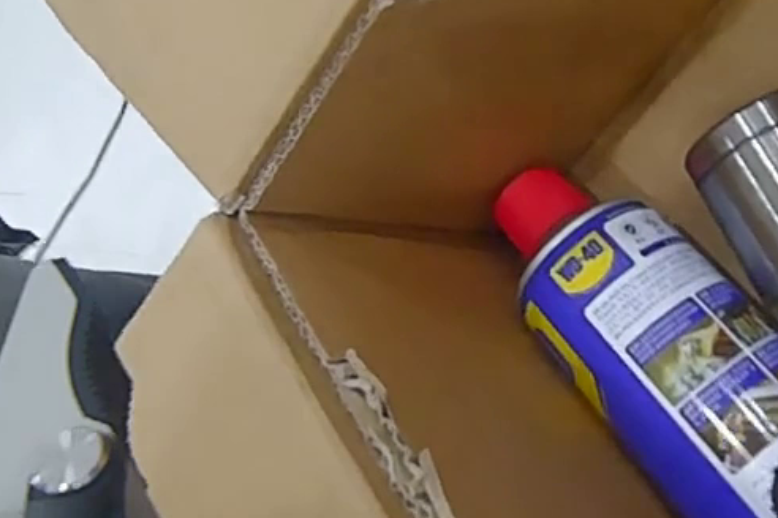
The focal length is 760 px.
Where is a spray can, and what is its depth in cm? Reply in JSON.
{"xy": [660, 340], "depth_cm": 23.9}
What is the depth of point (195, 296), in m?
0.233
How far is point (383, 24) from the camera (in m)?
0.212
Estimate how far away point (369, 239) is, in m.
0.269
